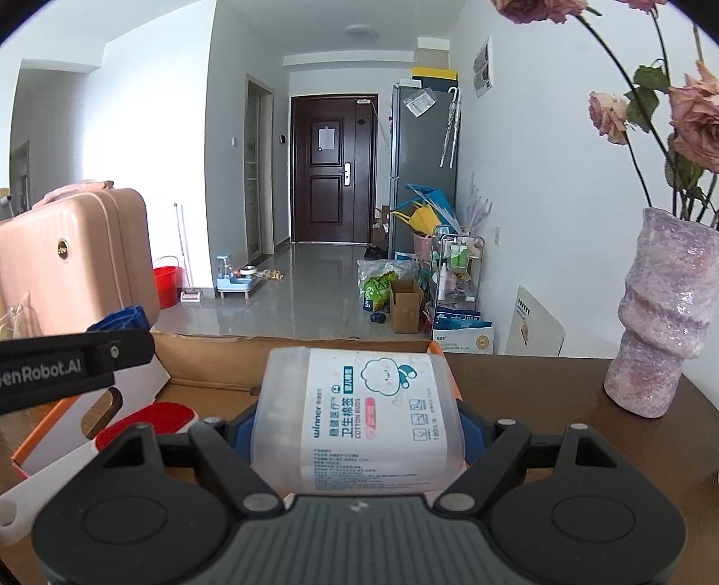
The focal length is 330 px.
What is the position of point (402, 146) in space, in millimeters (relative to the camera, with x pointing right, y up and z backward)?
(342, 1474, -2476)

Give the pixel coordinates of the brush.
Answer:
(142,416)

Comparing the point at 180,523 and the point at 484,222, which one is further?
the point at 484,222

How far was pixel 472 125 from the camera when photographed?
1933 mm

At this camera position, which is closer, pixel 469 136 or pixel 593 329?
pixel 593 329

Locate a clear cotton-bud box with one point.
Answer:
[360, 414]

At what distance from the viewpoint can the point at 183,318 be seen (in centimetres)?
234.3

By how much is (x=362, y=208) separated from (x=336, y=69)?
6.645ft

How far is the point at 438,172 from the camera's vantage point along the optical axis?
8.317 ft

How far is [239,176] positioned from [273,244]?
1074 millimetres

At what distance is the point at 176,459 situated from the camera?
78 millimetres

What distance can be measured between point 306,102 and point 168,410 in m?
4.667

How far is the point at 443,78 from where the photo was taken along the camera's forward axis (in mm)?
2231

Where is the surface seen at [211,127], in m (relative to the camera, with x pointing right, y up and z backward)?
(-1.202, 1.590, -2.153)

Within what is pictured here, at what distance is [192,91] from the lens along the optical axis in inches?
75.06

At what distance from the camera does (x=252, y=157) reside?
3210 mm

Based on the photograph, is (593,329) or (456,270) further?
(456,270)

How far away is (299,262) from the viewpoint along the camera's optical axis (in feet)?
12.205

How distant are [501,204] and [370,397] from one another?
5.479ft
